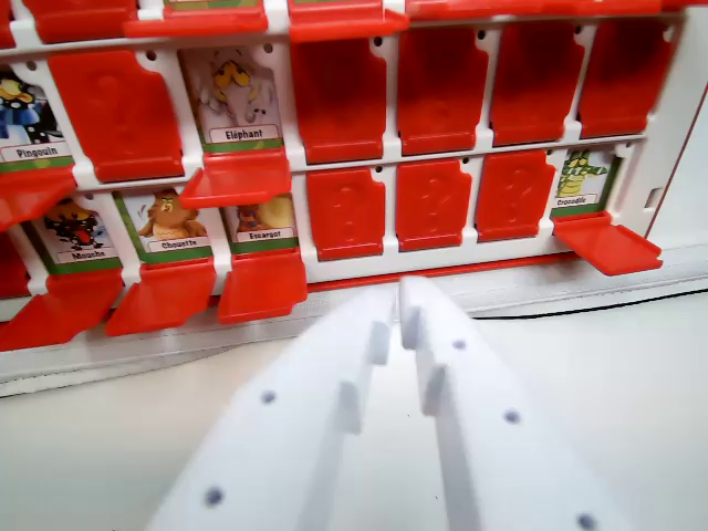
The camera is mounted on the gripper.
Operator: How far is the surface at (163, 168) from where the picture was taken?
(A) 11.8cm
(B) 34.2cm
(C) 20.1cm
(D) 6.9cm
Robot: A
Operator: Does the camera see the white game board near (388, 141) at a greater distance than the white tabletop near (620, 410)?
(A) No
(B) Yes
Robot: A
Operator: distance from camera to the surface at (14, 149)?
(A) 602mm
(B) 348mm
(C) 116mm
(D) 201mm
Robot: C
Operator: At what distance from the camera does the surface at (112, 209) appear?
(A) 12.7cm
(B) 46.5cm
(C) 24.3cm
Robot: A
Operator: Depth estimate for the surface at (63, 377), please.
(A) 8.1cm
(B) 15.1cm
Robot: B
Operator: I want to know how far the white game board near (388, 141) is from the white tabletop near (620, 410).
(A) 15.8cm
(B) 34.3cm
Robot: A
